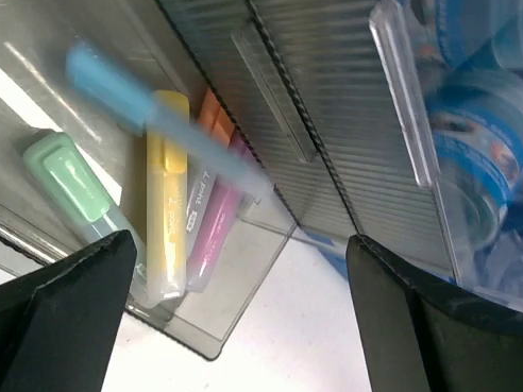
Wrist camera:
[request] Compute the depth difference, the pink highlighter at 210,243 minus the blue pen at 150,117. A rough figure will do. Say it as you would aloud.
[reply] Sixty-six millimetres
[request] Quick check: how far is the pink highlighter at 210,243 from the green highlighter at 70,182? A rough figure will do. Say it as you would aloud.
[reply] One hundred four millimetres
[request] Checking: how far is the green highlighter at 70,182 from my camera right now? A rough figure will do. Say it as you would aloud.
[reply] One hundred ninety-seven millimetres
